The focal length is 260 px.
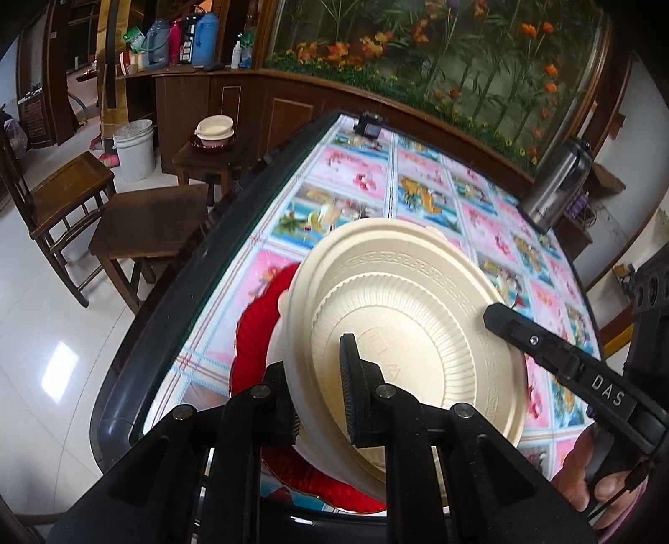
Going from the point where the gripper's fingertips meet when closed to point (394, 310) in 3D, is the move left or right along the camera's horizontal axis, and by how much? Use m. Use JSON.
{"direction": "right", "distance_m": 0.045}

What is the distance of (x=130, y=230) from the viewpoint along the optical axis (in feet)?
1.861

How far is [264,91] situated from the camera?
3.679ft

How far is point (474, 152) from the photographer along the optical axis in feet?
3.652

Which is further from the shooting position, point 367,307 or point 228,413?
point 367,307

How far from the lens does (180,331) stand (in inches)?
7.40

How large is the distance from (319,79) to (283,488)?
4.788 feet

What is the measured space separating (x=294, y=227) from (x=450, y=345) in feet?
0.695

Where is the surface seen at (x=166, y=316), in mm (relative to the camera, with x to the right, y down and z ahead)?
(-133, 36, 191)

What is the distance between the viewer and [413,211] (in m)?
0.380

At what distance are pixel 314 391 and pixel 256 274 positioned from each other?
0.180 metres

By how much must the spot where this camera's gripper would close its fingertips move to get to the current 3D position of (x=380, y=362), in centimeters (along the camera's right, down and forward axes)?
(3.3, 1.4, 0.4)

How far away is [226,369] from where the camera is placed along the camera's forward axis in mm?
180

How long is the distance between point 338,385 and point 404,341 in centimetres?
5.1

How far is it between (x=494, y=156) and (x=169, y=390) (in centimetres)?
159.9

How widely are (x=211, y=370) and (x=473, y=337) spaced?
0.619 ft

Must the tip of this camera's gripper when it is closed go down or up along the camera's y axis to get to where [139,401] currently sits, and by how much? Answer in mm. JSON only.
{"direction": "down", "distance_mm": 61}

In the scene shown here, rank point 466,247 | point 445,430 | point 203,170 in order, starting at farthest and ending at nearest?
1. point 203,170
2. point 466,247
3. point 445,430

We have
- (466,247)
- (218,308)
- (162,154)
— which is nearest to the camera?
(218,308)

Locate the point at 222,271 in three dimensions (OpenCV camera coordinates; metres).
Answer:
(-0.095, -0.003, 0.235)

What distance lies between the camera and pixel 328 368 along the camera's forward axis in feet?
0.411

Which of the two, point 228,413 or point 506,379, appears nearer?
point 228,413

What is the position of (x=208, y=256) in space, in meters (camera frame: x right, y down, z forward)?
(-0.113, -0.018, 0.240)

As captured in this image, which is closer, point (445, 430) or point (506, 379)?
point (445, 430)

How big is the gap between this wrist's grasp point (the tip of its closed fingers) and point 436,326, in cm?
7.9

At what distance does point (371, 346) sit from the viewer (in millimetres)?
139

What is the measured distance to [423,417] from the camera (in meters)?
0.064
